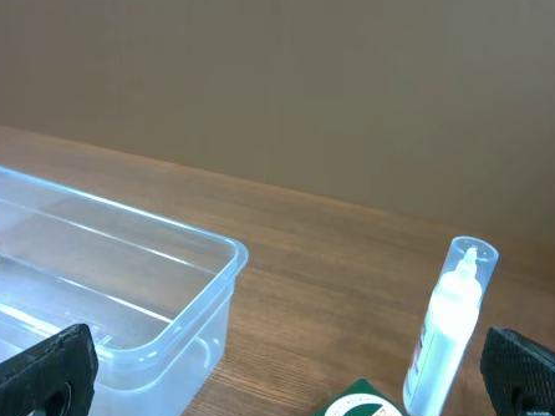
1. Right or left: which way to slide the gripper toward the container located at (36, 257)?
left
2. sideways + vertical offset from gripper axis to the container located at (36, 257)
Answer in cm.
26.3 cm to the left; 14.7 cm down
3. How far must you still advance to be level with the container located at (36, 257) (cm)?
26.3 cm
